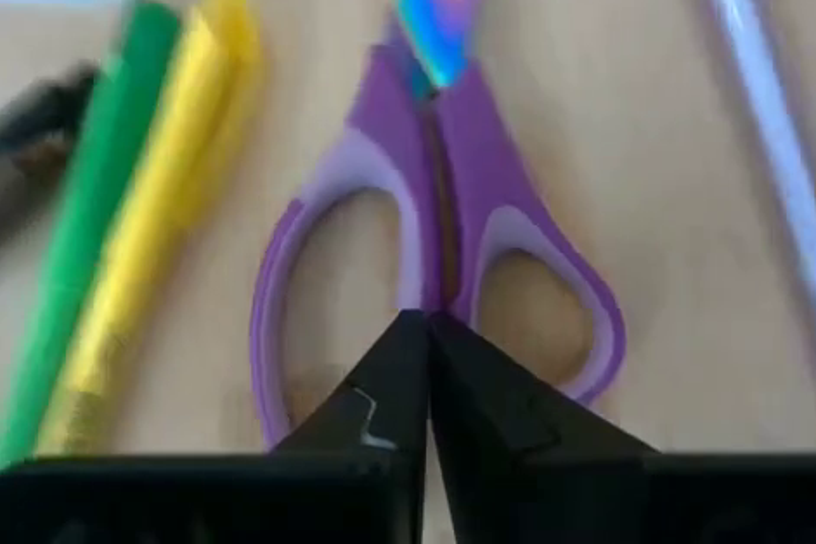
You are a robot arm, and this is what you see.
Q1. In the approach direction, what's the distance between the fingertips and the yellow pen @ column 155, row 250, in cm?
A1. 1.4

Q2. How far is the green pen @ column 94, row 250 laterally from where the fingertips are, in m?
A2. left 0.070

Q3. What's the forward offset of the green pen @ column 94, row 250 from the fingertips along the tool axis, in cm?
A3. 1.3

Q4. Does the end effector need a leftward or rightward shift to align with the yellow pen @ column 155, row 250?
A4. left

